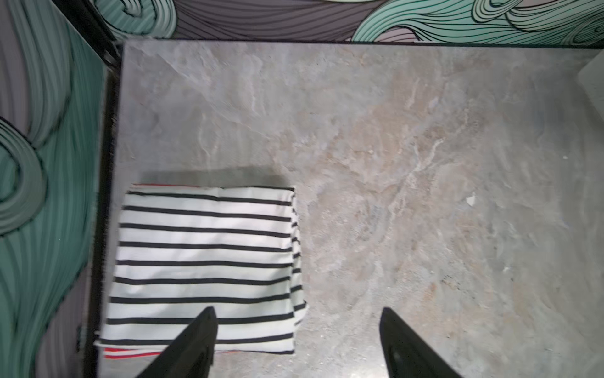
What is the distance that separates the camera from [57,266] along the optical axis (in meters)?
0.262

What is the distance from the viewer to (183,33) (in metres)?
0.381

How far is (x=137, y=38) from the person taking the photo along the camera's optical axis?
0.364 m

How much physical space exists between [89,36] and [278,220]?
0.412 metres

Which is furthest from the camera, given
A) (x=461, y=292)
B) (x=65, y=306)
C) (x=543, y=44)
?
(x=543, y=44)

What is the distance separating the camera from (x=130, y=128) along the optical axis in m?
0.318

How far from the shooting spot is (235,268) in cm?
24.5

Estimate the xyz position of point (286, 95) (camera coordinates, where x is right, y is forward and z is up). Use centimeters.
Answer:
(-2.1, 36.7, 15.8)

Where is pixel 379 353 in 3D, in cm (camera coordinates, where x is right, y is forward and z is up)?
(11.0, 28.7, -20.2)

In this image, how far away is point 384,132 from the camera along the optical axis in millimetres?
376

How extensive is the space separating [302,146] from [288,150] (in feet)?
0.079

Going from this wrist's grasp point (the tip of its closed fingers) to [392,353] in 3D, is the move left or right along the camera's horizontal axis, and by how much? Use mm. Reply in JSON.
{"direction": "right", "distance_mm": 37}

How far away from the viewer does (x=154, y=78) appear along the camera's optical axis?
34.2 centimetres

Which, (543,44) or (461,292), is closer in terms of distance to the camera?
(461,292)

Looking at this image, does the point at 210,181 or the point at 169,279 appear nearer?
the point at 169,279

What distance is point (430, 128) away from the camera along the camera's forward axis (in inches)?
15.36

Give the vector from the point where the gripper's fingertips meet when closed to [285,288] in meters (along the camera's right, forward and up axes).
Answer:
(-0.014, 0.147, -0.049)

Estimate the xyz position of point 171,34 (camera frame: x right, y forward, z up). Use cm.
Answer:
(-22.5, 37.8, 26.5)

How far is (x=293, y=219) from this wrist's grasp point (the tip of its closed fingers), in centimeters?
18.0

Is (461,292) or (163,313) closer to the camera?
(163,313)

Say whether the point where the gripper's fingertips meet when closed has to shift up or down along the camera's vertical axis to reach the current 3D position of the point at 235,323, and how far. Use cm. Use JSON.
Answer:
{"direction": "down", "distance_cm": 7.3}

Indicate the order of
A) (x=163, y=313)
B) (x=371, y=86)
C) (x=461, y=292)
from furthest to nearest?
(x=371, y=86), (x=461, y=292), (x=163, y=313)

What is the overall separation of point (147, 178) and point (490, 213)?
55.3 cm

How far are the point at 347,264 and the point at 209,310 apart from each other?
25.2 cm

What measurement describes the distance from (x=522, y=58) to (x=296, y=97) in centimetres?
53.0

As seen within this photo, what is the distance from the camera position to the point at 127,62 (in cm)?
34.2

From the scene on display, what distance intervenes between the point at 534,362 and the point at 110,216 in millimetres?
635
